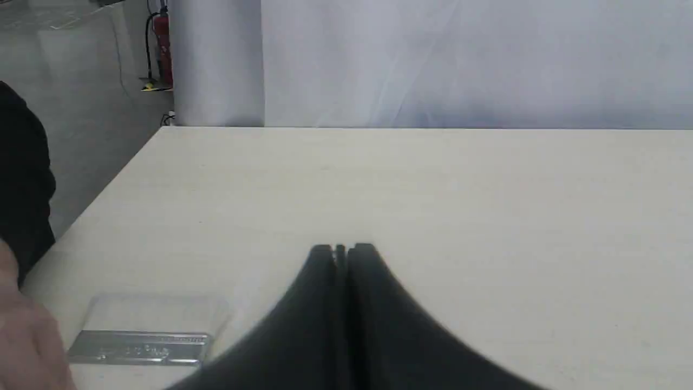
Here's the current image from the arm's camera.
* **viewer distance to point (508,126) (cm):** 37.4
